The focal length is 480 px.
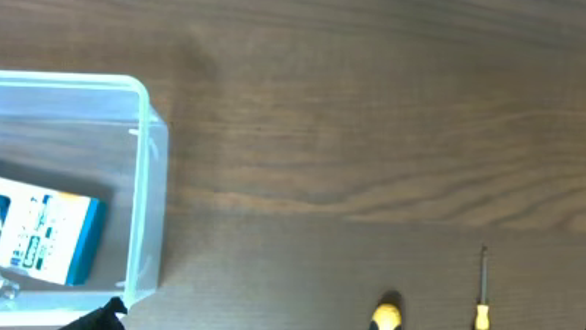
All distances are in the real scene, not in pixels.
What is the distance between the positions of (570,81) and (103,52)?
1.578 ft

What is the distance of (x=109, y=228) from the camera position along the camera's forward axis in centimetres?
46.4

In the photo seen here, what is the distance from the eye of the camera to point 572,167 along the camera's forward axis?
0.45m

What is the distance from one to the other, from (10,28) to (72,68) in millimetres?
75

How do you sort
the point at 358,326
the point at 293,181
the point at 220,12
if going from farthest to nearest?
the point at 220,12 → the point at 293,181 → the point at 358,326

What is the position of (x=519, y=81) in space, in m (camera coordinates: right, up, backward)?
(0.237, 0.088, -0.474)

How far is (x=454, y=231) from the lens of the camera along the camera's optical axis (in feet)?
1.47

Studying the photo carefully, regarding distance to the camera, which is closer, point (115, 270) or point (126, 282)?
point (126, 282)

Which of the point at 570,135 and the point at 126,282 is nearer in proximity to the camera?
the point at 126,282

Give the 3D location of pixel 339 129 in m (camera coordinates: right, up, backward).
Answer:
(0.047, 0.035, -0.472)

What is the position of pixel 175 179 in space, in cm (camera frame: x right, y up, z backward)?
(-11.1, -1.4, -47.0)

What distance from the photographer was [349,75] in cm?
48.3

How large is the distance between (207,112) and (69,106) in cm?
12.0

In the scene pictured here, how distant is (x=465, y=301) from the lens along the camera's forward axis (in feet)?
1.42

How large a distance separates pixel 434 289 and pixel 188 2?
37.9 centimetres

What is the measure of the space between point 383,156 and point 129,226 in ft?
0.82

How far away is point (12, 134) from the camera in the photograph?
0.49 m

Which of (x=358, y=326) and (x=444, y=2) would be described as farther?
(x=444, y=2)

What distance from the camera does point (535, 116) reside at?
18.33 inches

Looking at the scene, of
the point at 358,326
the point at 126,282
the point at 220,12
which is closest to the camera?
the point at 126,282

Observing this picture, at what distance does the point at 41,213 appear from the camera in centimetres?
44.6

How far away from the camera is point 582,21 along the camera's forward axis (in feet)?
1.59

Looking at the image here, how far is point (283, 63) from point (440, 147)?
7.06 inches
